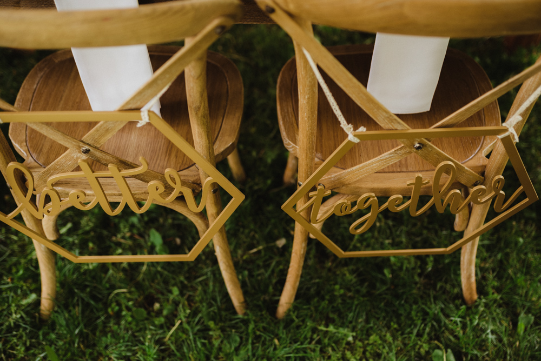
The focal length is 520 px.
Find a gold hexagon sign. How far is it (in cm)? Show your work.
Pixel: (416, 185)
Edge pixels: (282, 208), (526, 176)
Span in the image = sqrt((526 - 282)**2 + (208 - 176)**2) = 246 px
True span ~ 38.5 cm
Distance = focal length * true span / span in the image = 520 * 38.5 / 246 = 81.4 cm
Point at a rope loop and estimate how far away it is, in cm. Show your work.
Pixel: (332, 100)
Edge pixels: (302, 48), (356, 141)
Span in the image = sqrt((356 - 302)**2 + (141 - 48)**2) = 108 px
True span ~ 14.5 cm
Distance = focal length * true span / span in the image = 520 * 14.5 / 108 = 69.8 cm
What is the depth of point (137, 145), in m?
0.877
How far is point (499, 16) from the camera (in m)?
0.564
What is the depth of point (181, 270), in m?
1.175
